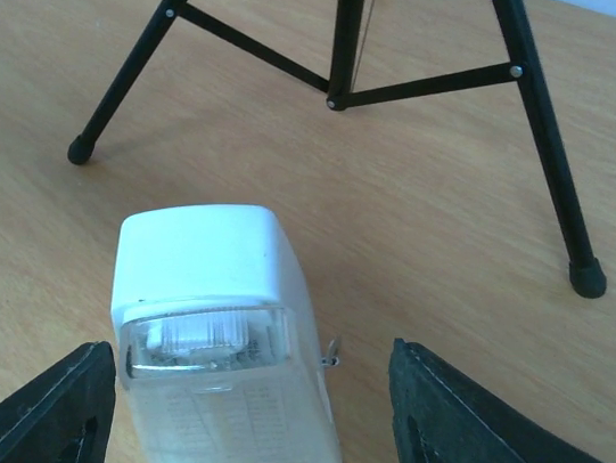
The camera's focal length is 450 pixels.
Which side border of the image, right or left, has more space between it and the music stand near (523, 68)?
left
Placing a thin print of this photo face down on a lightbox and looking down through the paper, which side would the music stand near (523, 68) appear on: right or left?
left
